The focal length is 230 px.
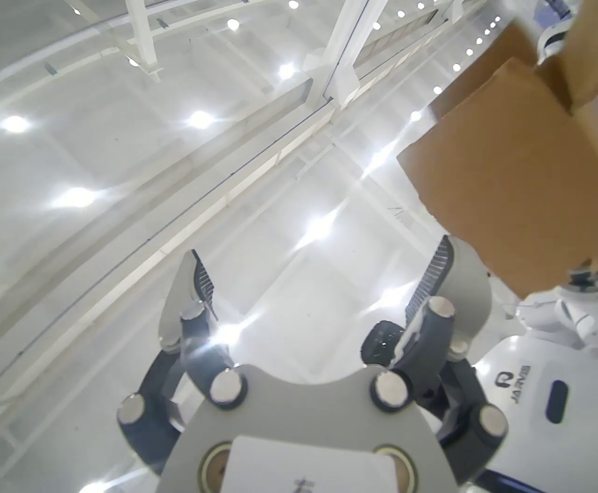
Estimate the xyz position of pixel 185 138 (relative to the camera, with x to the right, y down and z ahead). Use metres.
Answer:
(-2.091, -1.651, 3.824)

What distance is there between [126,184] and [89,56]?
2.095 meters

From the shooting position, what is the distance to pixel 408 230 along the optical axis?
4640 mm

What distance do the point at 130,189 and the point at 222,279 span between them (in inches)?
82.20

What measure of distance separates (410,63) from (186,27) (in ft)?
18.208

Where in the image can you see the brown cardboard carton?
(505, 187)

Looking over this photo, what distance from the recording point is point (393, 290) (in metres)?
4.255

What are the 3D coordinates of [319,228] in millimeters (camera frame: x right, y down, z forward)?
(305, -78, 4409)

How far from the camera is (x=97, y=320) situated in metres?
3.187

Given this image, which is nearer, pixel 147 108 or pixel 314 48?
pixel 147 108

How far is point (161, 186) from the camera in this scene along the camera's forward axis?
372.5cm

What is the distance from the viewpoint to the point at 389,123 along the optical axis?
209.06 inches

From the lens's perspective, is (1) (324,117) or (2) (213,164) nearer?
(2) (213,164)

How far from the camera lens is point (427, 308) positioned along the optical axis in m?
0.073

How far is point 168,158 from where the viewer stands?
12.112 feet

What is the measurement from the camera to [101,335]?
3199 millimetres

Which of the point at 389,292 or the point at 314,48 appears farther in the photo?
the point at 314,48

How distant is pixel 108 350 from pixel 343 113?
21.034 ft
